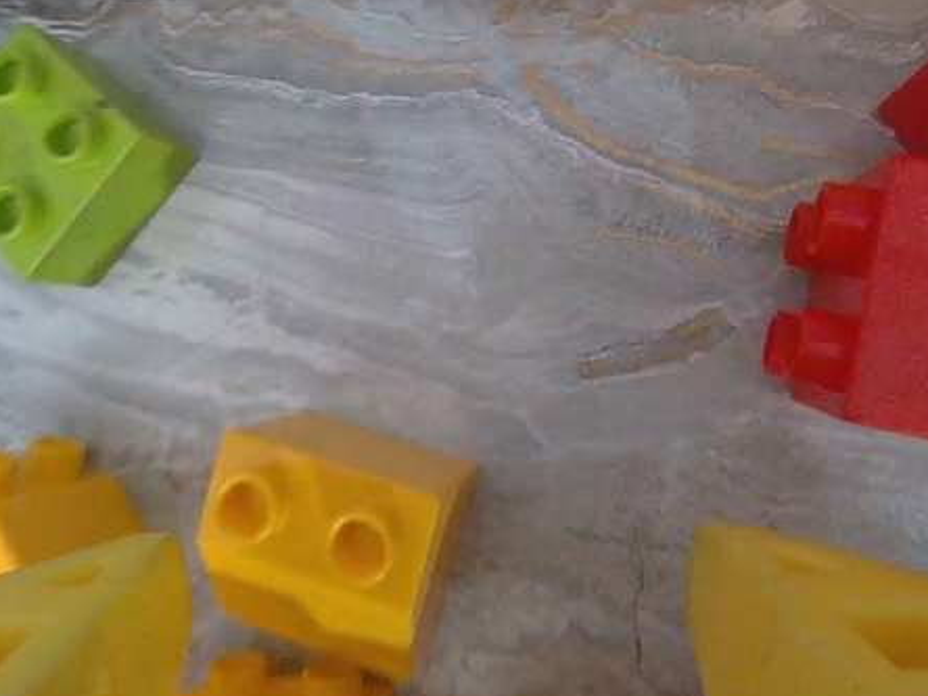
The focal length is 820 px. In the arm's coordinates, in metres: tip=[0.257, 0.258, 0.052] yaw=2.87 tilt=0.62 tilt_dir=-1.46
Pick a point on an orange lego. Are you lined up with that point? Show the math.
Orange lego: at (11, 511)
Going straight down, the gripper lands at: (483, 525)
Offset right in the image ≈ -0.068 m
Offset up in the image ≈ 0.003 m
Image right, in the arm's axes = (cos(yaw), sin(yaw)) = (cos(2.87), sin(2.87)) = (-0.963, 0.268)
Image up, in the arm's axes = (-sin(yaw), cos(yaw)) = (-0.268, -0.963)
Move = offset right × image right + offset up × image up = -0.068 × (-0.963, 0.268) + 0.003 × (-0.268, -0.963) = (0.065, -0.021) m
Goal = tip + move = (0.257, 0.258) + (0.065, -0.021) = (0.322, 0.237) m
Length of the move = √(0.065² + (-0.021)²) = 0.068 m
Lined up (within 0.02 m)? 0.068 ≥ 0.02, so no
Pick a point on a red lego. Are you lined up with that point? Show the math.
Red lego: at (920, 333)
Going straight down, the gripper lands at: (483, 525)
Offset right in the image ≈ 0.054 m
Offset up in the image ≈ 0.026 m
Image right, in the arm's axes = (cos(yaw), sin(yaw)) = (cos(2.87), sin(2.87)) = (-0.963, 0.268)
Image up, in the arm's axes = (-sin(yaw), cos(yaw)) = (-0.268, -0.963)
Move = offset right × image right + offset up × image up = 0.054 × (-0.963, 0.268) + 0.026 × (-0.268, -0.963) = (-0.059, -0.011) m
Goal = tip + move = (0.257, 0.258) + (-0.059, -0.011) = (0.198, 0.247) m
Length of the move = √((-0.059)² + (-0.011)²) = 0.060 m
Lined up (within 0.02 m)? 0.060 ≥ 0.02, so no
